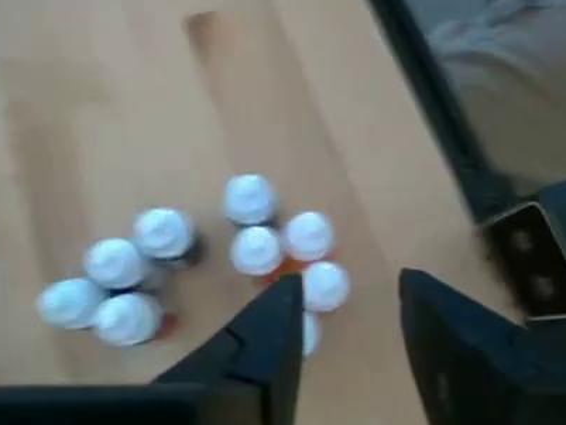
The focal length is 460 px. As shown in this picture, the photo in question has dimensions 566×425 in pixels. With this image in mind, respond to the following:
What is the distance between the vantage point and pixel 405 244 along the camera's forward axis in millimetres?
199

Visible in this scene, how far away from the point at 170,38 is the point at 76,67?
0.153ft

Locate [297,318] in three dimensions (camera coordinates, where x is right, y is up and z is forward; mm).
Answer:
(3, -20, 86)

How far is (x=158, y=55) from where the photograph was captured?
225 mm

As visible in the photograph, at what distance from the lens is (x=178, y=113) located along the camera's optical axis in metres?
0.217

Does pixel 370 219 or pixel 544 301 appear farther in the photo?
pixel 370 219

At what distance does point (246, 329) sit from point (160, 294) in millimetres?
130

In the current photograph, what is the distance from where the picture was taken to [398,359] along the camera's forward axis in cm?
18.8

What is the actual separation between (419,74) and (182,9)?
124 millimetres

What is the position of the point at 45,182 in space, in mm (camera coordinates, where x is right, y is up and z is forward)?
(-106, 13, 210)

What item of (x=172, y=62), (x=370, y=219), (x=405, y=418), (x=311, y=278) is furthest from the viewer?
(x=172, y=62)

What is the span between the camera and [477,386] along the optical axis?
67mm

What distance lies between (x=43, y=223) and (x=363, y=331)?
147 mm

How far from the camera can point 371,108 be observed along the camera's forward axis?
21.6 centimetres

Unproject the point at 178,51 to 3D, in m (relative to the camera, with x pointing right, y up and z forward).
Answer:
(-0.051, 0.079, 0.225)

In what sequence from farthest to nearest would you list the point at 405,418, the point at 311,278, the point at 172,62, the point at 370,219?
the point at 172,62 > the point at 370,219 > the point at 405,418 > the point at 311,278

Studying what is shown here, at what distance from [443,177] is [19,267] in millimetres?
191

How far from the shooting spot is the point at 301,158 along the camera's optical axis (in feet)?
0.690

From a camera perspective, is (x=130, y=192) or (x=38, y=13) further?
(x=38, y=13)

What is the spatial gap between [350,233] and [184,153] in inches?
3.32

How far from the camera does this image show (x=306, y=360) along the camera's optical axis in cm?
18.9

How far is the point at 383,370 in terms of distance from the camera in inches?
7.36

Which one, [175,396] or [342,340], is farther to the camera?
[342,340]
